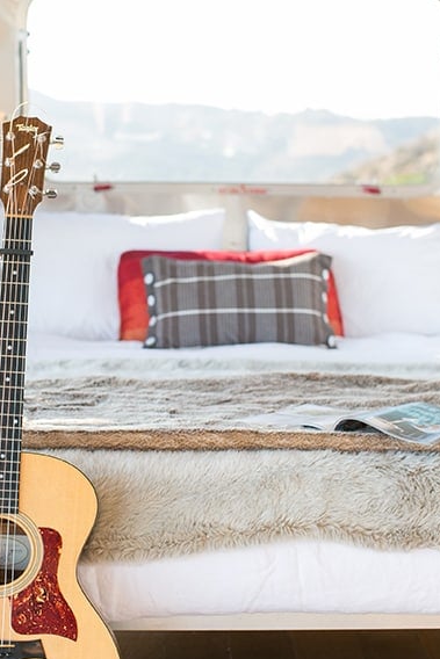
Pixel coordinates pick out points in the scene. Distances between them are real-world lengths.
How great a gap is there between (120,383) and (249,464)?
34.8 inches

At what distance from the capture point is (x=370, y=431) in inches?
100

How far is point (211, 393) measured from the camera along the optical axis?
10.2 feet

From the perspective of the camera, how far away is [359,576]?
7.77 ft

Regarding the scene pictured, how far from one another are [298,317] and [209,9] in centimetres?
148

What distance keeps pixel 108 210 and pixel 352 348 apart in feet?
4.23

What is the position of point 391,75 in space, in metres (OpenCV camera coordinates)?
(0.67, -0.99, 4.95)

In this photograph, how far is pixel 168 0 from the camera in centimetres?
488

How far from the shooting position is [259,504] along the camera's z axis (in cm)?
238

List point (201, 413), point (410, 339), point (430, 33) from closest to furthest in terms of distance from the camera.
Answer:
point (201, 413) < point (410, 339) < point (430, 33)

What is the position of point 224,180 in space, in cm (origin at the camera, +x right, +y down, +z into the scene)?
(2, -58, 493)

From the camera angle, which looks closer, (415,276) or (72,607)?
(72,607)

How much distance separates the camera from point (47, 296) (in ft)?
14.2

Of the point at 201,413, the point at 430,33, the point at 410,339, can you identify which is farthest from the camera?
the point at 430,33

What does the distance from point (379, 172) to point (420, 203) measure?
0.67 ft

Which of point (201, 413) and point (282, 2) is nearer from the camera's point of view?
point (201, 413)

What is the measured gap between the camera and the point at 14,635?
7.09 feet

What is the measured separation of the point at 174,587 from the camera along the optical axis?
234cm

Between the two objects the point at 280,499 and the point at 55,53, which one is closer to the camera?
the point at 280,499

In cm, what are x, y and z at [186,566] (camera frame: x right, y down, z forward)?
(-6, 44, 235)

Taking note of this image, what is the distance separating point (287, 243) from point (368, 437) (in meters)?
2.20

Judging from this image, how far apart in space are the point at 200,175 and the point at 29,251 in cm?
267

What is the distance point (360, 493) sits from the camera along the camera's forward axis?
239 centimetres
